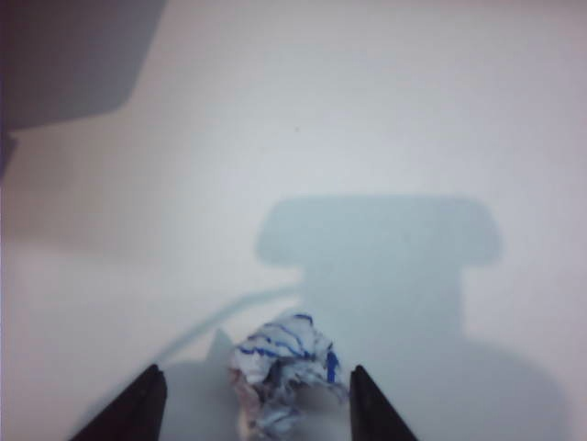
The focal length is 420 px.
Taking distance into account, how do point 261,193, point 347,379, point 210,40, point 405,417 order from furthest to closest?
point 210,40
point 261,193
point 347,379
point 405,417

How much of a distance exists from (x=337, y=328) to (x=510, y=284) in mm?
61

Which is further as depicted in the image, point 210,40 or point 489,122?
point 210,40

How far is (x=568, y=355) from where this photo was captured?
0.442 ft

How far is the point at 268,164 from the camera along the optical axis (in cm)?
16.4

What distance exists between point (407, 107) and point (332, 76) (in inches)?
1.33

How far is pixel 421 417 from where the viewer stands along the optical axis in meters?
0.132

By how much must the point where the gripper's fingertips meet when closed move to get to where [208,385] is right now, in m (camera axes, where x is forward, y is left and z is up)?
(0.044, 0.021, -0.018)

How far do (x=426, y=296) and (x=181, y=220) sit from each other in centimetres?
9.4

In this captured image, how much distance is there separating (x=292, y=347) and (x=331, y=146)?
0.268 feet

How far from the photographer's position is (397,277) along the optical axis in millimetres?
146

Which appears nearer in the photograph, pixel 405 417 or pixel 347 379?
pixel 405 417

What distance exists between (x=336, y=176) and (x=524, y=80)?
0.085 meters

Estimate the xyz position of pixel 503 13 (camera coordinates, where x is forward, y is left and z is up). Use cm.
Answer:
(17.8, -8.7, 8.8)

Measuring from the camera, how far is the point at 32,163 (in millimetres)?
172

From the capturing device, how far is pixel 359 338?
14.1 centimetres

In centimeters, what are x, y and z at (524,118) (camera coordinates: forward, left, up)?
(16.2, -8.7, 3.9)

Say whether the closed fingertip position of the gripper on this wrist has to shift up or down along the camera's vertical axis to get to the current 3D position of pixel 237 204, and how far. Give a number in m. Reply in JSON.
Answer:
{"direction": "up", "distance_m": 0.043}

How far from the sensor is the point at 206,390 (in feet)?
0.458

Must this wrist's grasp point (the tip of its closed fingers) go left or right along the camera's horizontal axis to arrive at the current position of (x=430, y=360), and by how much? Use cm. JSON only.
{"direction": "right", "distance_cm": 5.2}

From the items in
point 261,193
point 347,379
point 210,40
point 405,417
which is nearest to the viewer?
point 405,417

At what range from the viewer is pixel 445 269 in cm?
14.6

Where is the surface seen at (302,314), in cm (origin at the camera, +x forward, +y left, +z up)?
(14.4, -0.1, -3.3)

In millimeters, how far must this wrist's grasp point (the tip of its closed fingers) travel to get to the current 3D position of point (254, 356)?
19

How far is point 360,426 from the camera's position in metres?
0.089

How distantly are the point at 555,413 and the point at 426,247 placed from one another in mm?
64
